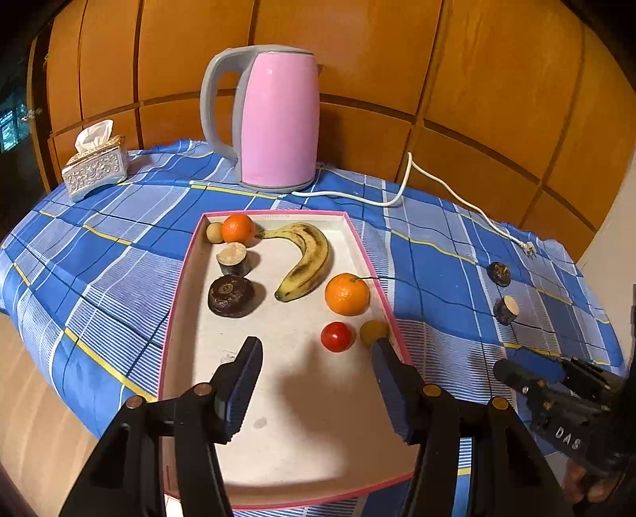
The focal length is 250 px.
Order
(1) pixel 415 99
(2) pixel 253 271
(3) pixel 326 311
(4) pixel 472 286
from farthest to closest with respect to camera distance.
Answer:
(1) pixel 415 99 → (4) pixel 472 286 → (2) pixel 253 271 → (3) pixel 326 311

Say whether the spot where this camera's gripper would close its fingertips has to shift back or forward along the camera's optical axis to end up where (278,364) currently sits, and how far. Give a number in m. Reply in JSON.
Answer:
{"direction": "forward", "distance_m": 0.058}

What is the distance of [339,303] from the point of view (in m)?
0.215

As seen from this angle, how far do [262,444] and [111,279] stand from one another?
0.819 ft

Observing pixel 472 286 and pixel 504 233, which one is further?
pixel 504 233

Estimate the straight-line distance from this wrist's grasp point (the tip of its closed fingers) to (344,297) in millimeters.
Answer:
88

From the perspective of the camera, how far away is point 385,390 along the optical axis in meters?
0.089

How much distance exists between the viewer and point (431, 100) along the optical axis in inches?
14.30

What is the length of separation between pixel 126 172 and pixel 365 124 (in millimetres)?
548

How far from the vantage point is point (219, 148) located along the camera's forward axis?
12.39 inches

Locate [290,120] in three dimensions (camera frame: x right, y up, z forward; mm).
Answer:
(-37, 224, 298)

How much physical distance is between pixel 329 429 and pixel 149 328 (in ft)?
0.601

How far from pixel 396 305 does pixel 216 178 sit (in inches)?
15.18

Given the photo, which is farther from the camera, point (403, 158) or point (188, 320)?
point (403, 158)

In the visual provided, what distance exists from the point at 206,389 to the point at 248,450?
4.16 inches

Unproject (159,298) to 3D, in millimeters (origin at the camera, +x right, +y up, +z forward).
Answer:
(-162, -22, 216)

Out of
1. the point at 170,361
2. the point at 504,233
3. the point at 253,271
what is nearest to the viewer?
the point at 170,361

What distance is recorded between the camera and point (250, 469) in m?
0.127

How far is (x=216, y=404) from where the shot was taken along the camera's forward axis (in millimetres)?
69

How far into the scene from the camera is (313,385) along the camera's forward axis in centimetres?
18.1

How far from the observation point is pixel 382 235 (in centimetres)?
33.6

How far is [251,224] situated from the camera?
0.876ft

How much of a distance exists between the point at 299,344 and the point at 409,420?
14.7 centimetres

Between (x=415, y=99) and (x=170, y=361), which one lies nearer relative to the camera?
(x=170, y=361)

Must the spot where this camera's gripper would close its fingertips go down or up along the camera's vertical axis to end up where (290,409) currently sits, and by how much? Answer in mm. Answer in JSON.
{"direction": "down", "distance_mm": 65}

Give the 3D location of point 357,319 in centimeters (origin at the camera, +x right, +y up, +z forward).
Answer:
(4.0, -4.0, 22.9)

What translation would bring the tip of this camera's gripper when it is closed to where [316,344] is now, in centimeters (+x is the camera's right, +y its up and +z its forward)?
(0.1, -2.4, 7.6)
